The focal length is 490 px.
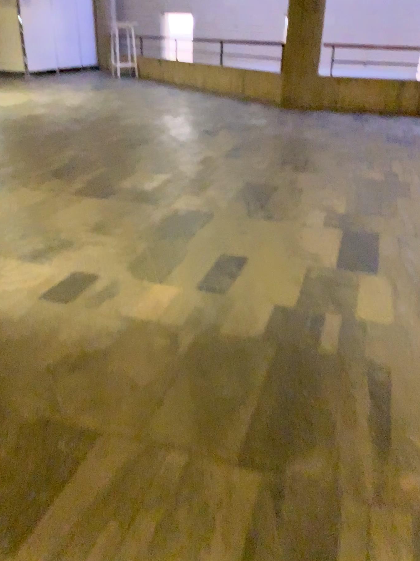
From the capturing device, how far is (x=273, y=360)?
175cm

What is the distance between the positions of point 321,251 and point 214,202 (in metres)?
0.95

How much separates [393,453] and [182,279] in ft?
3.98

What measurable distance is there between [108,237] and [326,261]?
1188 millimetres

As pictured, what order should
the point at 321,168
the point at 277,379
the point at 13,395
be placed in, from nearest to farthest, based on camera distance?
1. the point at 13,395
2. the point at 277,379
3. the point at 321,168

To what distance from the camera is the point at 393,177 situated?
4.02m

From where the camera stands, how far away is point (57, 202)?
129 inches

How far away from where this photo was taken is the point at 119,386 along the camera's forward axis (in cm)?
158

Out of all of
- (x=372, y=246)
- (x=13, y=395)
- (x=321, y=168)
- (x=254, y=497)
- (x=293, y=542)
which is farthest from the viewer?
(x=321, y=168)

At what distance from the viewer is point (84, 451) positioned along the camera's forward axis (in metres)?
1.35

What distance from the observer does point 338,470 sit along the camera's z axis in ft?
4.31

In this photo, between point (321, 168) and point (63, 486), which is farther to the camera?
point (321, 168)

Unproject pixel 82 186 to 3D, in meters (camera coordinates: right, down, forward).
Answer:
(-0.94, -0.69, 3.63)

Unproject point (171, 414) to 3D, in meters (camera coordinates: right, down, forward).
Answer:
(-0.12, 0.40, 1.48)

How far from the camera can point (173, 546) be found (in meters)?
1.10

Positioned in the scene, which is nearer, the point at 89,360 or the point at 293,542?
the point at 293,542

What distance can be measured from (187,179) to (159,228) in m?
1.07

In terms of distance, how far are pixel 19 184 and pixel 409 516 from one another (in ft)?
10.9

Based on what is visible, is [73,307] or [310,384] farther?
[73,307]

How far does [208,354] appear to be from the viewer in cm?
177

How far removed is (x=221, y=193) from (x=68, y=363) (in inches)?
82.7

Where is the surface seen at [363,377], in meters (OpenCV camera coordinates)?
(0.52, 0.33, 1.68)

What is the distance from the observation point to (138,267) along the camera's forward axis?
239cm
